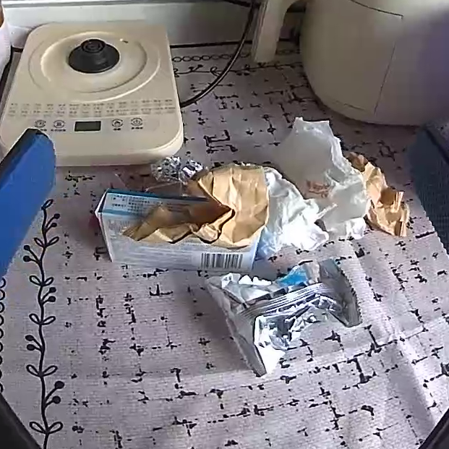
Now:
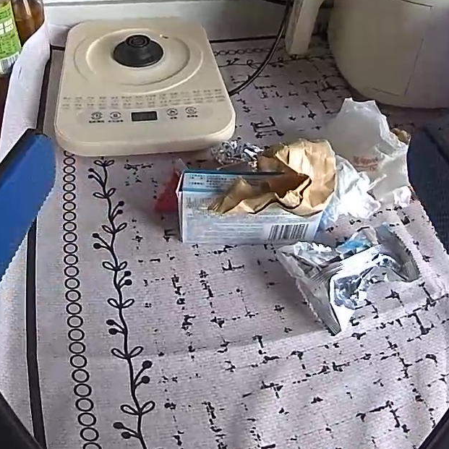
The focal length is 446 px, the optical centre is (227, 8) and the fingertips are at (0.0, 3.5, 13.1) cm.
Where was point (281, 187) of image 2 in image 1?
[201, 217]
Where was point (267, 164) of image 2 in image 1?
[196, 189]
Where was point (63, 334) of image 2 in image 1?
out of view
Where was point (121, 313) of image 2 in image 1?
[41, 329]
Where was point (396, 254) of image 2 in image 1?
[340, 294]
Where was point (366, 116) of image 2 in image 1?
[317, 138]
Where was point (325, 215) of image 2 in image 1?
[263, 245]
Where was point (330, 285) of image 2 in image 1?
[256, 324]
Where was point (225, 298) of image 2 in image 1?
[148, 325]
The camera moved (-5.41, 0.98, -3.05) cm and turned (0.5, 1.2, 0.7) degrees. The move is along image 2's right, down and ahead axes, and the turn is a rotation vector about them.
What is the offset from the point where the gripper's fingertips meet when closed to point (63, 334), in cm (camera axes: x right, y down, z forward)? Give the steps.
Same point in image 1: out of view, so can't triangulate
Depth by eye ~ 22.4 cm
Right of the camera ~ -11.0 cm
Down from the camera ~ 21.9 cm
From the fingertips = (right, down, depth) - fingertips = (-11.0, 21.9, 22.4) - (0.0, 3.5, 13.1) = (-11.0, 18.4, 9.3) cm
If I closed now, would that point be between the fingertips? no
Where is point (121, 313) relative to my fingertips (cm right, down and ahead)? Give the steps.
Same point in image 1: (41, 329)
Lens distortion: too large to triangulate
Depth by eye ~ 24.7 cm
Right of the camera ~ -7.3 cm
Down from the camera ~ 21.0 cm
From the fingertips = (right, down, depth) - fingertips = (-7.3, 21.0, 24.7) - (0.0, 3.5, 13.1) = (-7.3, 17.5, 11.6) cm
If I closed now, would that point be between the fingertips? no
